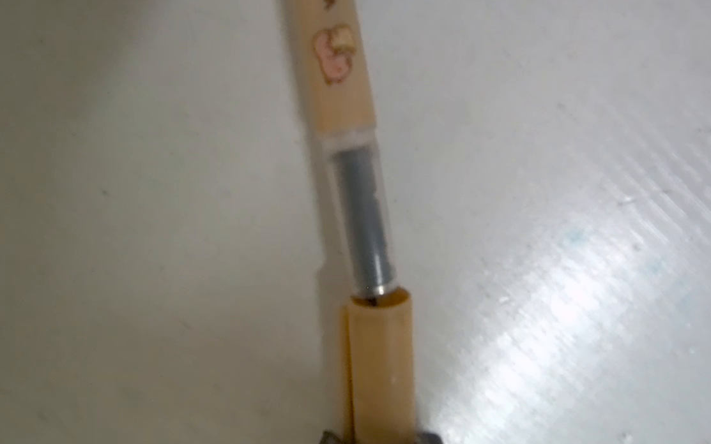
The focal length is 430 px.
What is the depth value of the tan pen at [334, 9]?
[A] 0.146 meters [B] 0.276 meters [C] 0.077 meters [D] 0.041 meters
C
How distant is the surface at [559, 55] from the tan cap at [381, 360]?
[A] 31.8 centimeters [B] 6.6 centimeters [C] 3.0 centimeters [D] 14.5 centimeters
B
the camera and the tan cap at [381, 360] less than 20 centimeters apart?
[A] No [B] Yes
B
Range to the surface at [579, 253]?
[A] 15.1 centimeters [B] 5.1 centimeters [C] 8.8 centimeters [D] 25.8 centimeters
C
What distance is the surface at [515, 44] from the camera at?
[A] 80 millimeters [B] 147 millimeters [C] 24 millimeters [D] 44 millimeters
A
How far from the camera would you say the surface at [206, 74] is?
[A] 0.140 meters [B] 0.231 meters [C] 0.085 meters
C
